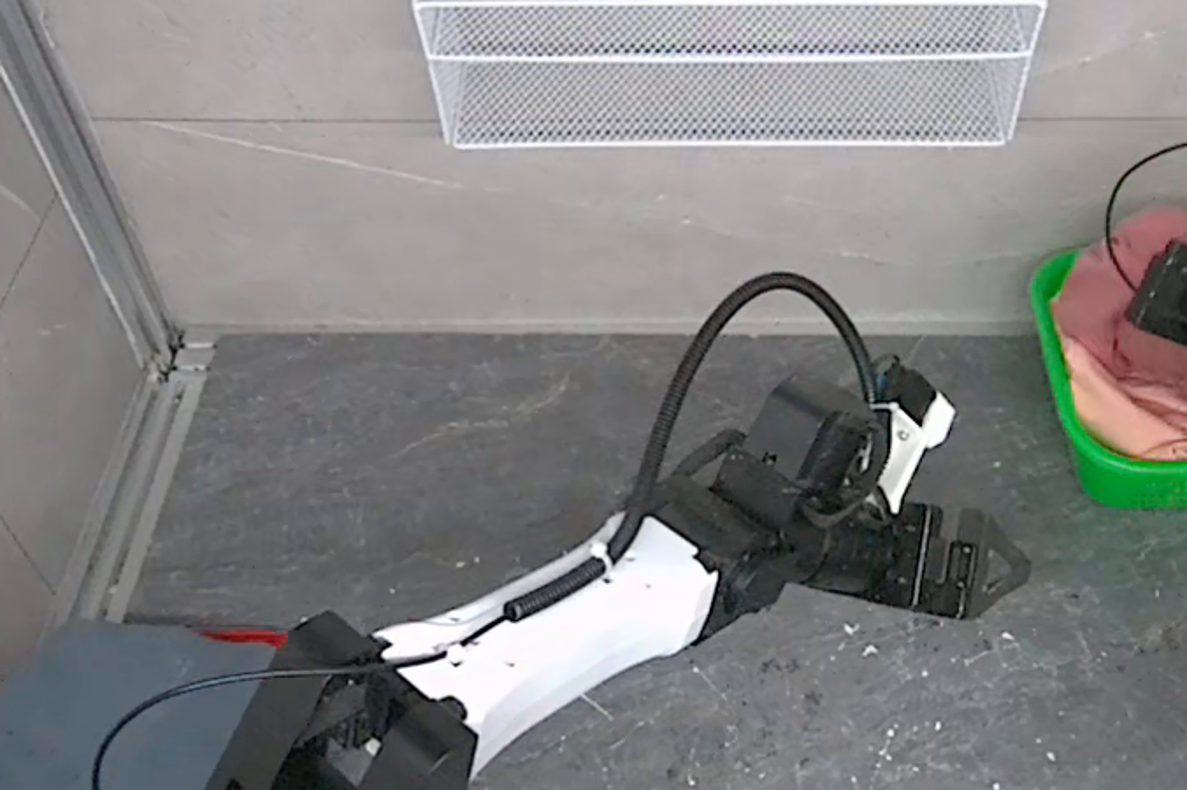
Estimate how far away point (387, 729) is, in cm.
53.3
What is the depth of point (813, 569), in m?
0.75
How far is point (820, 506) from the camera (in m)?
0.75
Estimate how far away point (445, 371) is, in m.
1.20
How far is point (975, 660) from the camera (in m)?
1.01
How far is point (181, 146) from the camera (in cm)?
109.4
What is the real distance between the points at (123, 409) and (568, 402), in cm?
43.6
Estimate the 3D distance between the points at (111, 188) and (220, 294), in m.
0.14
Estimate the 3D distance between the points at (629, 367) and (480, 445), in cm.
16.0
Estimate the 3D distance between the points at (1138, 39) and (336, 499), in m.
0.77
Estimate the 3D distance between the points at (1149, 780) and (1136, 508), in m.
0.25
